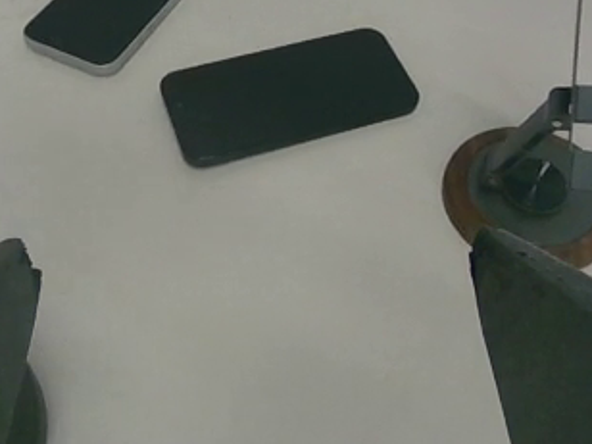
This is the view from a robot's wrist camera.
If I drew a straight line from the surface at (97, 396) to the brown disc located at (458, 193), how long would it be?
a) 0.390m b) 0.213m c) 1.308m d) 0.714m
b
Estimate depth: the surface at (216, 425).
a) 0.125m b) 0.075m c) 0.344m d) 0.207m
c
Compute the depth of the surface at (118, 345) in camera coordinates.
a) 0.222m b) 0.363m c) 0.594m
b
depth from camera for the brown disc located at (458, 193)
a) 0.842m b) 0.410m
b
